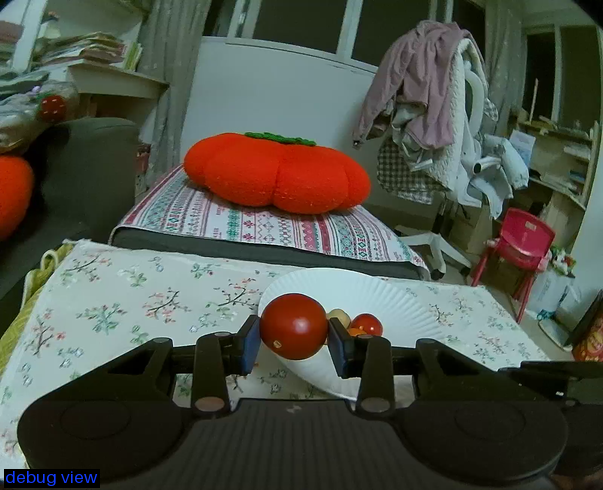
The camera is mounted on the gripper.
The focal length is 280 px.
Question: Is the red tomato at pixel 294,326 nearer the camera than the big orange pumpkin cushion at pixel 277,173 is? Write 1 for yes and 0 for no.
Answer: 1

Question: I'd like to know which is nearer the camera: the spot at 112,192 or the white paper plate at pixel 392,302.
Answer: Comparing the spot at 112,192 and the white paper plate at pixel 392,302, the smaller distance from the camera belongs to the white paper plate at pixel 392,302.

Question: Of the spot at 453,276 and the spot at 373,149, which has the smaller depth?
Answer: Of the spot at 453,276 and the spot at 373,149, the camera is closer to the spot at 453,276.

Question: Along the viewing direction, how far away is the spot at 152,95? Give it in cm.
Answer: The camera's distance to the spot at 152,95 comes out to 131.3 cm.

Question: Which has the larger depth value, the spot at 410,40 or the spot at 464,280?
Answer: Of the pair the spot at 410,40 and the spot at 464,280, the one farther out is the spot at 464,280.

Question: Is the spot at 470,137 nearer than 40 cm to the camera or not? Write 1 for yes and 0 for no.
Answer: 0

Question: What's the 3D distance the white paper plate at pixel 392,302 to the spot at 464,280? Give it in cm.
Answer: A straight line from the white paper plate at pixel 392,302 to the spot at 464,280 would be 130.6 cm long.

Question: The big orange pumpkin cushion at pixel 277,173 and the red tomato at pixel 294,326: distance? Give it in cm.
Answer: The 3D distance between the big orange pumpkin cushion at pixel 277,173 and the red tomato at pixel 294,326 comes to 32.7 cm.

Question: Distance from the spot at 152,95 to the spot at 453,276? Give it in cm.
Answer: distance from the spot at 453,276 to the spot at 152,95 is roughly 202.0 cm

